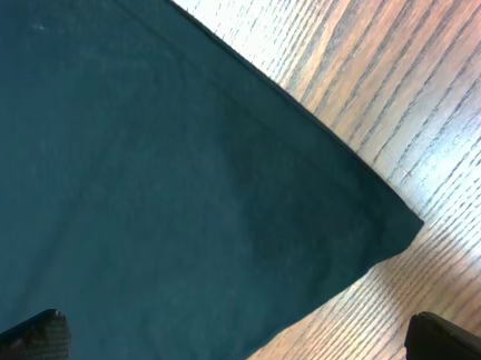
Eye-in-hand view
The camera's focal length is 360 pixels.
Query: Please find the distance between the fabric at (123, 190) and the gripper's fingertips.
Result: Close to 0.167 meters.
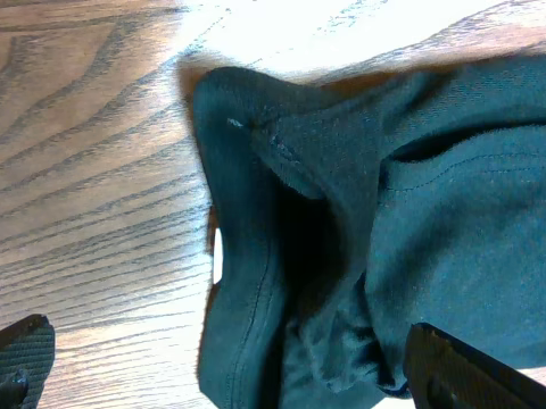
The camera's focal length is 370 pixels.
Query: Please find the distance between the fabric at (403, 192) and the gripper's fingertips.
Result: Close to 0.089 meters.
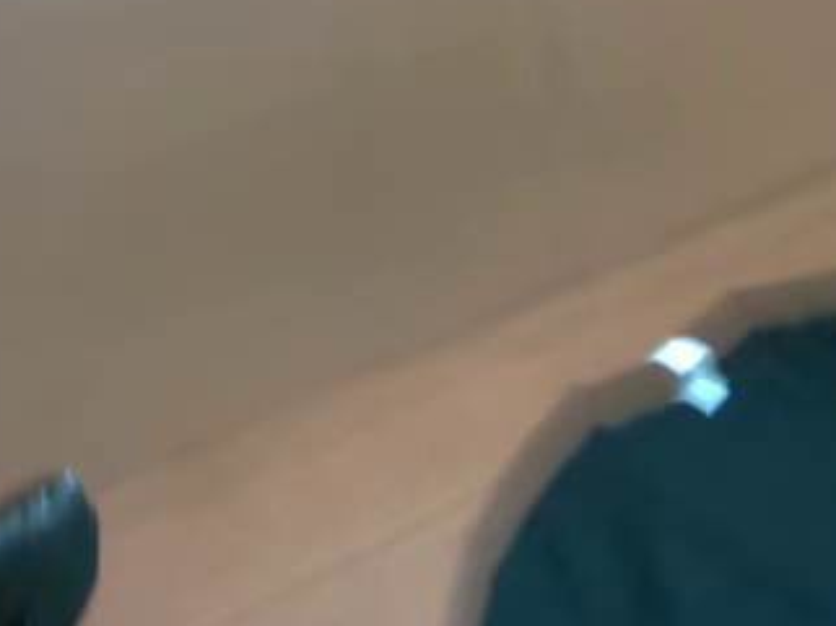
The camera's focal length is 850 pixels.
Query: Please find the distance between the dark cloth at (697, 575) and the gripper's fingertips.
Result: Close to 0.429 meters.
